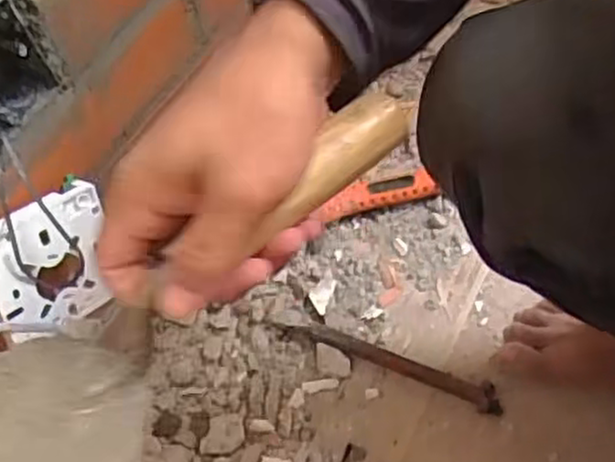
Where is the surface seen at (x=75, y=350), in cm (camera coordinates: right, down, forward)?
(-10.5, 5.4, 32.6)

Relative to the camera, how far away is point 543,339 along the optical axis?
0.622 m

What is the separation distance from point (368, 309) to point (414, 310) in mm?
43

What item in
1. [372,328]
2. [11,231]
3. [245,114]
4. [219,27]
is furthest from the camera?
[372,328]

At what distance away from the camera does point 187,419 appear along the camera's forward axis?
62.1 cm

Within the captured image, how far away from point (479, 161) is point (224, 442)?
0.390 metres

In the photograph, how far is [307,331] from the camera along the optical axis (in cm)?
64.6

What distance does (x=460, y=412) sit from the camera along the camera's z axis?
1.974ft

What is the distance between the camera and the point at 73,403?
1.001 ft

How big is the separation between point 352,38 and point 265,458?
412 millimetres

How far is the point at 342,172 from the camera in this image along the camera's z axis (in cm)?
32.0

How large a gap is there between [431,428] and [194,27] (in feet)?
1.247

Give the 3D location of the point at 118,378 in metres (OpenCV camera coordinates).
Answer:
(-0.082, 0.064, 0.313)

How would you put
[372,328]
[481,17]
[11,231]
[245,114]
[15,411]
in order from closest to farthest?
[245,114] < [15,411] < [481,17] < [11,231] < [372,328]

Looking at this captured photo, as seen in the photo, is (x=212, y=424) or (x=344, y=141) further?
(x=212, y=424)

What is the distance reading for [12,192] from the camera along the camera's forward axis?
0.449 meters

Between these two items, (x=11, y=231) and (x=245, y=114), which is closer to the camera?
(x=245, y=114)

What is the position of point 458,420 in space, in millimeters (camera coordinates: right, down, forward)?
(128, 161, 600)

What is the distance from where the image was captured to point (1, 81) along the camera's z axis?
17.79 inches

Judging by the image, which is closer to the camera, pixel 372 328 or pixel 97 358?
pixel 97 358

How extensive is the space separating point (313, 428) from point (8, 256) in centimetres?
29.7

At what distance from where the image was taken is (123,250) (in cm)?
29.9

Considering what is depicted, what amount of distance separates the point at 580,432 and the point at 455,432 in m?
0.106
